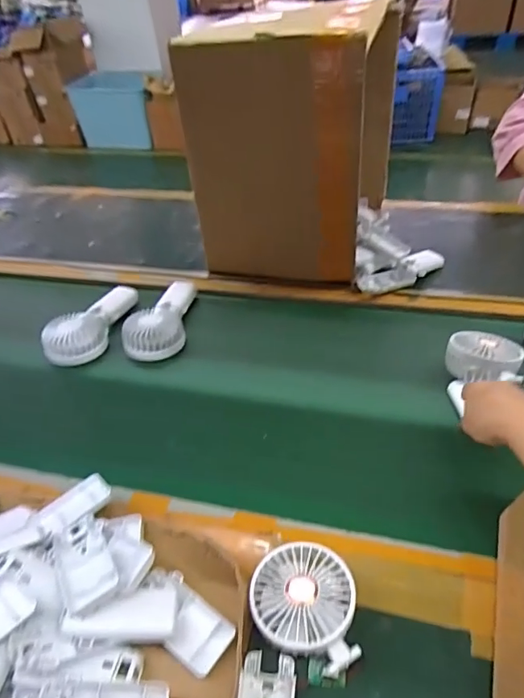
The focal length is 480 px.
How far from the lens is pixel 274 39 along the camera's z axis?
64.6cm

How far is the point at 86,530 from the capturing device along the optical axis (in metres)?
0.43

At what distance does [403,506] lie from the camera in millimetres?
664

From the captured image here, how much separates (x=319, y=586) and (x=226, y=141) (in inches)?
24.03

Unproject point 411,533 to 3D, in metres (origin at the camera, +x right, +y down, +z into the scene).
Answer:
(0.214, 0.264, 0.649)

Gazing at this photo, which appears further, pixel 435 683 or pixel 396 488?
pixel 396 488

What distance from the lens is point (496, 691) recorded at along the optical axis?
13.17 inches

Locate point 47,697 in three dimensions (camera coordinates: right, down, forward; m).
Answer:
(-0.159, 0.258, 0.324)

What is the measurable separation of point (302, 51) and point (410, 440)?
53.2 centimetres

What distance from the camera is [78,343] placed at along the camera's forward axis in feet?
2.26

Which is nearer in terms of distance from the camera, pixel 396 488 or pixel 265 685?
pixel 265 685

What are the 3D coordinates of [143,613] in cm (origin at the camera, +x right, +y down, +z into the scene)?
(-10.0, 22.3, 37.8)

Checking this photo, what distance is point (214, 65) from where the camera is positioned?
0.67 m

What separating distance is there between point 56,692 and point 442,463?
0.54 meters

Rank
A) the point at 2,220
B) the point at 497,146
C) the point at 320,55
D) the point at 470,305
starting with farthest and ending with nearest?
the point at 2,220 > the point at 497,146 > the point at 470,305 > the point at 320,55

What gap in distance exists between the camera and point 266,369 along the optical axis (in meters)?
0.72

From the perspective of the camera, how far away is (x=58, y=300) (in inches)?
42.47

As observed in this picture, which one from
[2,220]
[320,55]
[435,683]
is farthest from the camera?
[2,220]

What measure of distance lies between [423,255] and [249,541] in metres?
0.57

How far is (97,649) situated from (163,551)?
100 mm

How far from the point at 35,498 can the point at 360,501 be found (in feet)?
1.43

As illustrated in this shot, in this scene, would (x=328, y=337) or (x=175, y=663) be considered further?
(x=328, y=337)

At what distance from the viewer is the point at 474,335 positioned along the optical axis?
24.00 inches
